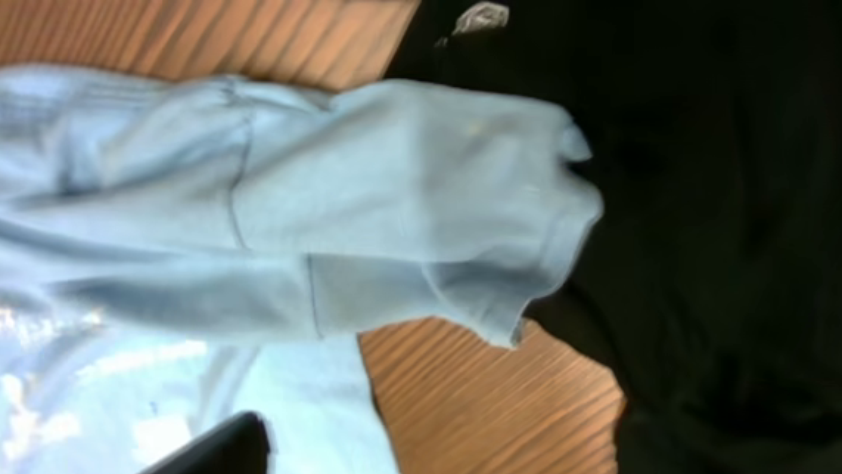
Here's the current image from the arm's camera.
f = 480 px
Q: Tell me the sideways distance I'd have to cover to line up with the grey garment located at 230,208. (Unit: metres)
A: left by 0.099
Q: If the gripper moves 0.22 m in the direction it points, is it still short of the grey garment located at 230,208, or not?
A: Nope.
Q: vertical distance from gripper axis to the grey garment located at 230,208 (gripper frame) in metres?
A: up by 0.002
